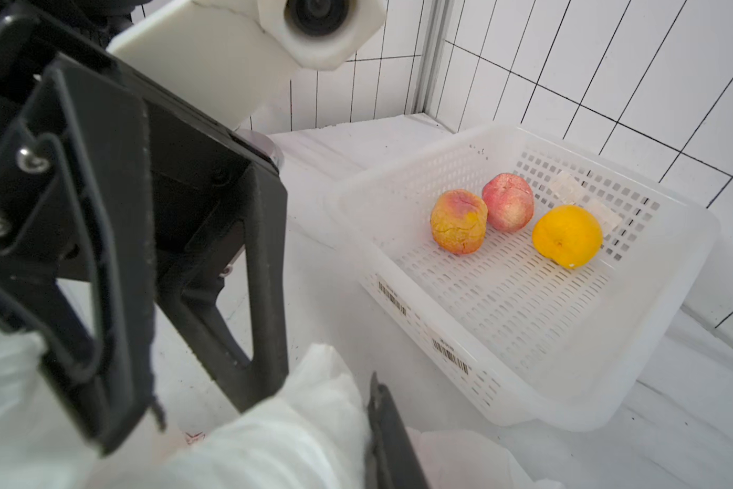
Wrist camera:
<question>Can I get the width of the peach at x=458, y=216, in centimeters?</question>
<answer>6.6 cm wide.</answer>
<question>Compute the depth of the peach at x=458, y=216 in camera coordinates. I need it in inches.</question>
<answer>16.7 in, roughly.</answer>
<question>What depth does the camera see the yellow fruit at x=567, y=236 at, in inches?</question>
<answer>Close to 16.7 in.</answer>
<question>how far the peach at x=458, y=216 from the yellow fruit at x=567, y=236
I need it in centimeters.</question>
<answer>Around 13.3 cm, point to point.</answer>
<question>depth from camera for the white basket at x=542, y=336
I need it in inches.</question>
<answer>Its depth is about 14.8 in.</answer>
